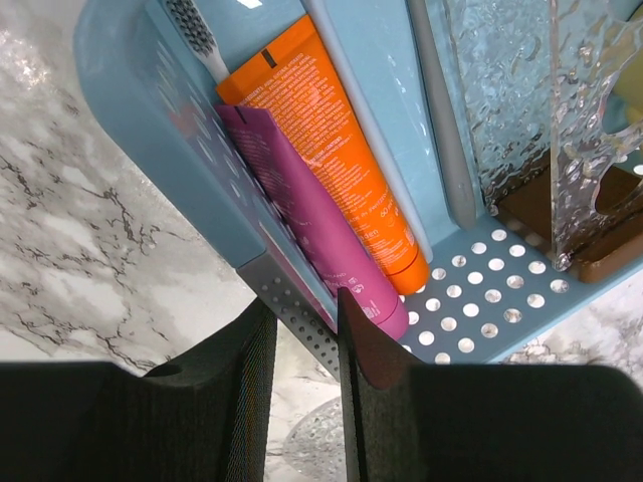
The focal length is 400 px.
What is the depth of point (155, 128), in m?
0.078
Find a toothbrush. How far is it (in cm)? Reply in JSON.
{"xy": [188, 19], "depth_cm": 13.7}
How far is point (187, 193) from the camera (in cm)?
8.9
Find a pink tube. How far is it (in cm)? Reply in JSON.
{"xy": [336, 253], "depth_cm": 17.2}
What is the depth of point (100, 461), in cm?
4.0
